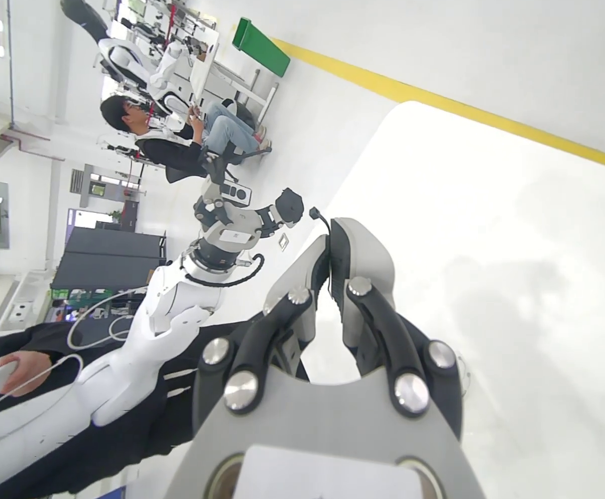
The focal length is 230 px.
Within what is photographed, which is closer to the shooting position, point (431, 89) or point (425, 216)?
point (425, 216)

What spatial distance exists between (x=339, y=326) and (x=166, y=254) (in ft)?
16.537

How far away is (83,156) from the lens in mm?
5430

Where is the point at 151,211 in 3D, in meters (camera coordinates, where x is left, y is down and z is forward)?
(3.385, -0.910, 5.507)

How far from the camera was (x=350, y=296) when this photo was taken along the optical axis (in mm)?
85

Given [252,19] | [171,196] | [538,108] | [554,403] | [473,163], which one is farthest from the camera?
[171,196]

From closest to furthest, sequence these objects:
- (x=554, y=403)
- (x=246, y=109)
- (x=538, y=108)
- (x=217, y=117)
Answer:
(x=554, y=403)
(x=538, y=108)
(x=217, y=117)
(x=246, y=109)

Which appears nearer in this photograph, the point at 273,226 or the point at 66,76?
the point at 273,226

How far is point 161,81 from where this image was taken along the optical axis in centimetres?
210.7

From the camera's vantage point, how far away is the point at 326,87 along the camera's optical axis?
1.645 metres

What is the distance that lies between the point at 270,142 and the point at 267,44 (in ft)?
2.777

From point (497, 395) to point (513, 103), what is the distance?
3.488 feet

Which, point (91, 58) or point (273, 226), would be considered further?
point (91, 58)

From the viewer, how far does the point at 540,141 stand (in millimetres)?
675

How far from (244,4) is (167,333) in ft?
15.493

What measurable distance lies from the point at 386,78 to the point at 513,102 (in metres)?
0.721

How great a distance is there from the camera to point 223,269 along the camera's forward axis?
0.348 meters

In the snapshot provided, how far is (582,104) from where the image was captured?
599 mm

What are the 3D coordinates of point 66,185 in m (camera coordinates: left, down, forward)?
(4.887, -1.377, 5.227)

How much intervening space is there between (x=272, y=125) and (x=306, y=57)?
663 mm

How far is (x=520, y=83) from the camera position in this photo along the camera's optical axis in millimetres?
727

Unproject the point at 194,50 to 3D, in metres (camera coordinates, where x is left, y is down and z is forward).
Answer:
(1.022, -1.903, 2.135)

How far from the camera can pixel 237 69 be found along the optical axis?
3036 mm
